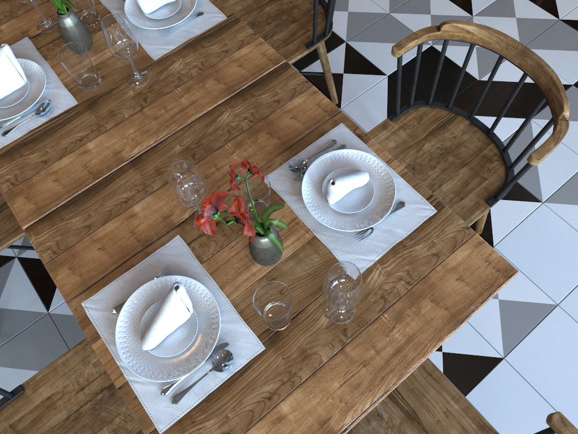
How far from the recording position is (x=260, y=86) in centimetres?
144

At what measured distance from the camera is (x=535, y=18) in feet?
8.36

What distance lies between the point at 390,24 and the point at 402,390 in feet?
6.23

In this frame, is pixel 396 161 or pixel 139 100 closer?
pixel 396 161

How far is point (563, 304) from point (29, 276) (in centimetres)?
207

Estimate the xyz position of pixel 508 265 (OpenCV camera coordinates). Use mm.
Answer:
(504, 160, 1147)

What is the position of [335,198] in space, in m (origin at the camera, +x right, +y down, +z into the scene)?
(0.11, 0.01, 1.18)

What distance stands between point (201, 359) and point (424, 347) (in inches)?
18.7

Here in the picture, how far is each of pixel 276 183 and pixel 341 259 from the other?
260 millimetres

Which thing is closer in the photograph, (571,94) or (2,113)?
(2,113)

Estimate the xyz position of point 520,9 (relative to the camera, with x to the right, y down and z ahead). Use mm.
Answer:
(1195, -957, 2580)

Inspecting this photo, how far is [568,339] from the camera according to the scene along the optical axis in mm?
1795

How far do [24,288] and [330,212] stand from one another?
1.42m

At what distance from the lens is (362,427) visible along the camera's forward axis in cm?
126

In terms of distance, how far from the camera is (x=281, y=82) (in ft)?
4.72

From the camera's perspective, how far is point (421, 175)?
1.60 metres

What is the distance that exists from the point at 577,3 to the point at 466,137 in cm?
151

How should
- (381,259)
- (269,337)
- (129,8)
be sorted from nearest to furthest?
1. (269,337)
2. (381,259)
3. (129,8)

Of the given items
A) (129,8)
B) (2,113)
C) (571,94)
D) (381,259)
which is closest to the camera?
(381,259)

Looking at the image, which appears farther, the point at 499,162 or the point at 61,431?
the point at 499,162

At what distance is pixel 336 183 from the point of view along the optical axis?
1.12 metres

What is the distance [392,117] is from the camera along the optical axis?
170cm

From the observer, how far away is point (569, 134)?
2.21 metres
